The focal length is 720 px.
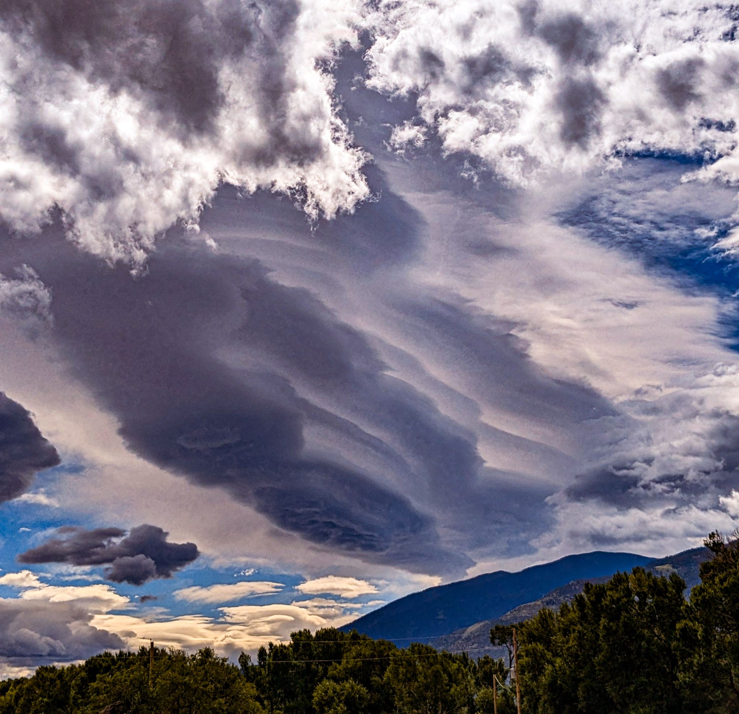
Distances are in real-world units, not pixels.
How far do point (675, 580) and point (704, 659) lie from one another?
9845 millimetres

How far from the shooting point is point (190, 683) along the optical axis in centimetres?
7394

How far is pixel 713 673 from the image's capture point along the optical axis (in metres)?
68.7

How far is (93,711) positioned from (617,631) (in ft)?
181

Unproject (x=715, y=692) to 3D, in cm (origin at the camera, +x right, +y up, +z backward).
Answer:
(3280, -3182, -6825)

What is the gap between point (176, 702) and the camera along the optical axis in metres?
73.2

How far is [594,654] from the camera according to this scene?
3076 inches

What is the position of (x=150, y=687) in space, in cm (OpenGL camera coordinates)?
(-2260, -3407, -7419)

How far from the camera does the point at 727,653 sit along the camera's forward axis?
67562mm

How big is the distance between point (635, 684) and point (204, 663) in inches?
1804

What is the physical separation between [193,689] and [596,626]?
143 ft

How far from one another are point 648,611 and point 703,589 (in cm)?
738

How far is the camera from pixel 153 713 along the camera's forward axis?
2859 inches

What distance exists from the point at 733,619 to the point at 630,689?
1289 centimetres

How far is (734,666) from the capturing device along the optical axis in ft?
218

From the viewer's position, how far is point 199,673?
7600cm

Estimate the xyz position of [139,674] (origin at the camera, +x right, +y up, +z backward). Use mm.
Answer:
(-23791, -32804, -74438)

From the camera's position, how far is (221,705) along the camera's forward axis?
246 ft
